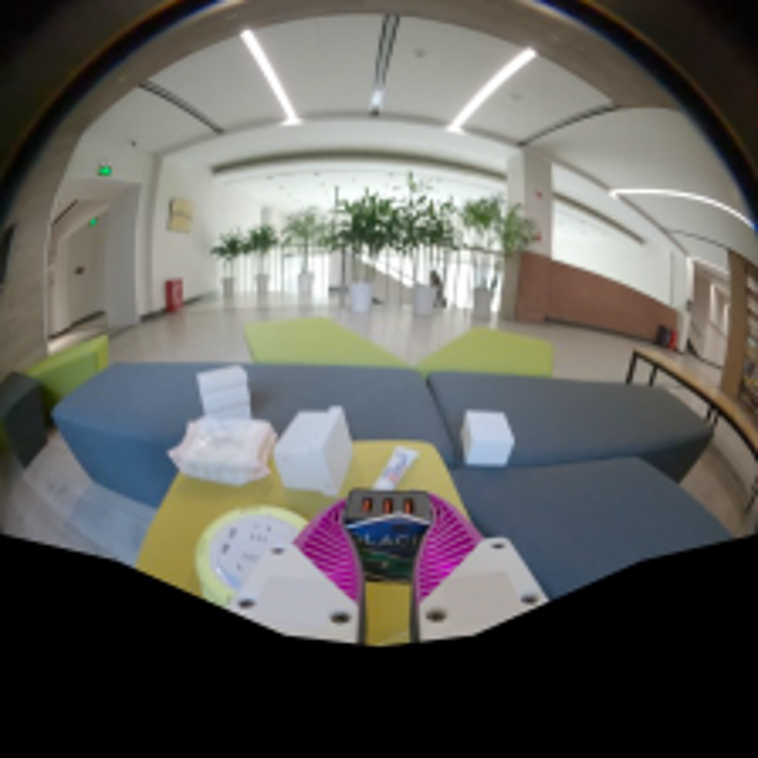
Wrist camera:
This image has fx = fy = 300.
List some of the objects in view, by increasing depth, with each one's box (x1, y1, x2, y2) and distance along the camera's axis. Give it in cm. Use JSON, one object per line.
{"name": "wooden table", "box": [135, 440, 467, 646], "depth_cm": 30.5}
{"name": "white box", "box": [274, 406, 352, 494], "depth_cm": 34.3}
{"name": "white tissue pack", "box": [169, 416, 277, 484], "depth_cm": 37.1}
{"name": "white tube", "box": [372, 447, 420, 491], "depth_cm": 41.0}
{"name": "white box", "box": [460, 409, 514, 467], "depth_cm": 48.9}
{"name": "white tissue pack", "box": [196, 365, 250, 420], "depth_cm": 53.9}
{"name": "yellow-green chair", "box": [244, 318, 409, 369], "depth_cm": 119.0}
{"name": "yellow-green chair", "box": [416, 328, 555, 376], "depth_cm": 120.7}
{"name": "green potted plant", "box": [335, 190, 399, 311], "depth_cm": 352.0}
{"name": "green potted plant", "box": [396, 173, 437, 315], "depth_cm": 356.0}
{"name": "green potted plant", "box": [460, 196, 501, 321], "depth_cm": 359.6}
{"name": "green potted plant", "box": [497, 203, 538, 318], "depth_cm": 362.8}
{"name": "green potted plant", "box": [413, 200, 460, 315], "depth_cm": 366.8}
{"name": "red fire extinguisher box", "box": [166, 277, 183, 311], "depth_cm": 405.4}
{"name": "green potted plant", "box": [210, 230, 247, 298], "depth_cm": 529.1}
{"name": "green potted plant", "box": [247, 223, 277, 294], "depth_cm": 533.7}
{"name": "green potted plant", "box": [281, 206, 328, 294], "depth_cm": 542.8}

